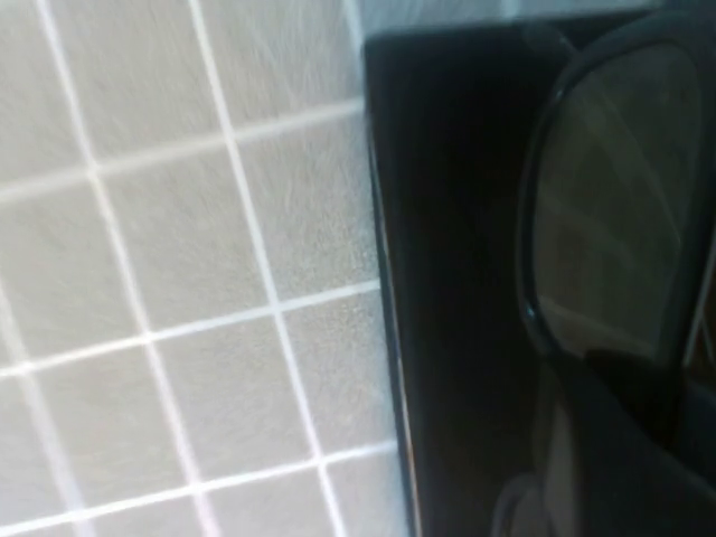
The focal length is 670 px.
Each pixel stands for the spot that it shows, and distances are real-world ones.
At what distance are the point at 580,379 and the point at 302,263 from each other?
11.0 cm

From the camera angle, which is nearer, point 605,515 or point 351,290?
point 605,515

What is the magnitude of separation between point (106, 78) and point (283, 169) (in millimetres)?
57

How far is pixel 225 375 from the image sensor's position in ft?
0.68

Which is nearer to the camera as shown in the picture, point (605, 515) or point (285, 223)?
point (605, 515)

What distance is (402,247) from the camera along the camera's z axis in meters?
0.18

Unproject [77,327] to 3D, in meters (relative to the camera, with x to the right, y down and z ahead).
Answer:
(-0.083, 0.016, 0.207)

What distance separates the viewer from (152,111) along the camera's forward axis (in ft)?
0.64

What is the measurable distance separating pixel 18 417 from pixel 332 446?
99 millimetres

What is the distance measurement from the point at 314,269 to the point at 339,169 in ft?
0.10

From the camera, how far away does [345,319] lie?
20.3 centimetres

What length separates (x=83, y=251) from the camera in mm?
203

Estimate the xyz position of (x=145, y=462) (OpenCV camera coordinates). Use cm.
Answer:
(-6.4, 5.9, 21.5)

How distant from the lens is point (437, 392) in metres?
0.19

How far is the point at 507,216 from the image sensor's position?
0.18 m

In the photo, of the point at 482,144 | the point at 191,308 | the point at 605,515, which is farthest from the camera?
the point at 191,308

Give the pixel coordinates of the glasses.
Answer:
(610, 201)

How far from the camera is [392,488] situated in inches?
8.33
